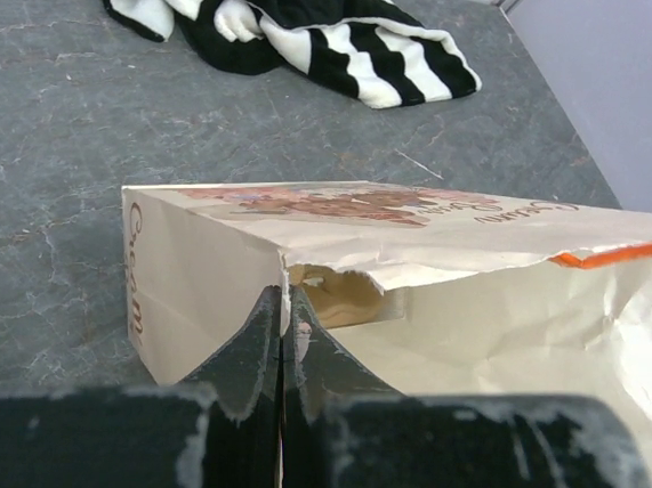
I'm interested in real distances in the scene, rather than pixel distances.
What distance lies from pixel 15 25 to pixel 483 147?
0.54 meters

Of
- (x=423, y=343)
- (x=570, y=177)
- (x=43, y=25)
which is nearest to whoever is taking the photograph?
(x=423, y=343)

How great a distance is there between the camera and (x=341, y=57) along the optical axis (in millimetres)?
552

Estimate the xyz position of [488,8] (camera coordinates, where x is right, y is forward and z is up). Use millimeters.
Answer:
(275, 853, 402)

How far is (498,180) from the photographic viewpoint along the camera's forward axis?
645 mm

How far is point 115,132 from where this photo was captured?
40.8 centimetres

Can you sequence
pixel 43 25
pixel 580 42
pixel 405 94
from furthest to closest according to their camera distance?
1. pixel 580 42
2. pixel 405 94
3. pixel 43 25

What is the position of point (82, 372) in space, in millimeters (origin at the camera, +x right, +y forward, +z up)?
(-164, 320, -86)

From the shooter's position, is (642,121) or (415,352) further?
(642,121)

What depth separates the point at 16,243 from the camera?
333 mm

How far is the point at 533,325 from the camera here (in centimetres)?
28.9

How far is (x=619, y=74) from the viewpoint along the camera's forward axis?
30.80 inches

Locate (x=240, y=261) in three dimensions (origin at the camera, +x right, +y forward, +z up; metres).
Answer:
(-0.028, 0.160, -0.006)

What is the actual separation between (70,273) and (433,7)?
0.67 m

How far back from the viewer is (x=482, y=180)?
62.7cm

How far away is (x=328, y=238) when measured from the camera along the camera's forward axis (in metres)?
0.15

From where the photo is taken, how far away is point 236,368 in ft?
0.28

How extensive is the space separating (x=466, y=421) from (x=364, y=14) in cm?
66.3

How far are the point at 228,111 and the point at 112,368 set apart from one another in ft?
0.88

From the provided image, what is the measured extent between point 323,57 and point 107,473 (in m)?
0.55

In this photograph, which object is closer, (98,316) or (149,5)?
(98,316)

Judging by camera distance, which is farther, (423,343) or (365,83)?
(365,83)

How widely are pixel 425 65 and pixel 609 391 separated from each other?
0.51 metres
